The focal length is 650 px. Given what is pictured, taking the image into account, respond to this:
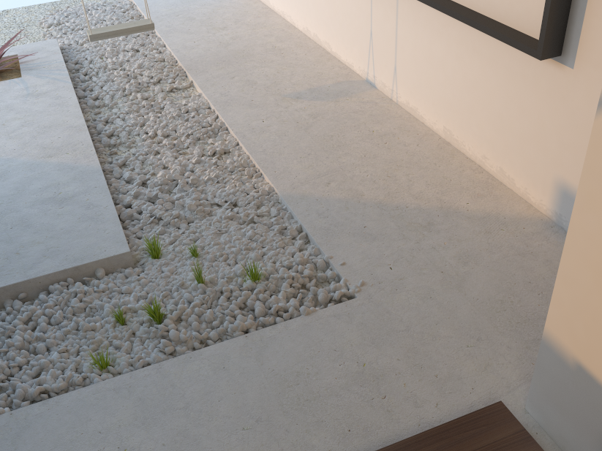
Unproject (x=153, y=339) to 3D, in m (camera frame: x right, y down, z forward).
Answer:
(-0.61, 0.47, 2.63)

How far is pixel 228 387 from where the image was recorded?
2.37m

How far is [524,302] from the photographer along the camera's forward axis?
8.68ft

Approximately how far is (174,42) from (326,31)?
1.35m

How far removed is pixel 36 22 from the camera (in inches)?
252

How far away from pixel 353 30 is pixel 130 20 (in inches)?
101

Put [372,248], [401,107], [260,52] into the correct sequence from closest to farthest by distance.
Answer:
[372,248] → [401,107] → [260,52]

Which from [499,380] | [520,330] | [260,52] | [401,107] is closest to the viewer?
[499,380]

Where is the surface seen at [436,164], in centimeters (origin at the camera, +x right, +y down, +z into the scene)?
(75, -33, 360)

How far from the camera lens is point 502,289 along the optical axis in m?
2.72

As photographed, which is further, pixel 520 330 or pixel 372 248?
pixel 372 248

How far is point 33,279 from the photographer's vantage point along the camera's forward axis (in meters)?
2.89

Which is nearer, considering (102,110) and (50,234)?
(50,234)

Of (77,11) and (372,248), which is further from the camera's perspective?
(77,11)

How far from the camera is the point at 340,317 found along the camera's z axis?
8.67 feet

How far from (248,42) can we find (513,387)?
3.92 meters

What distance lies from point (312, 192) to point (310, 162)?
1.06 ft

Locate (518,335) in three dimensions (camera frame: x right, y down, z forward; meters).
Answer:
(0.85, 0.43, 2.49)

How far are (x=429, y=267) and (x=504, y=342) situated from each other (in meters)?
0.52

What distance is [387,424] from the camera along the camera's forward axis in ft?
7.18

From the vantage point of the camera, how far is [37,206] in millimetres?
3391

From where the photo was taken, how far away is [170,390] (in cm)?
237

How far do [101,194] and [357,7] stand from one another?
2186 millimetres
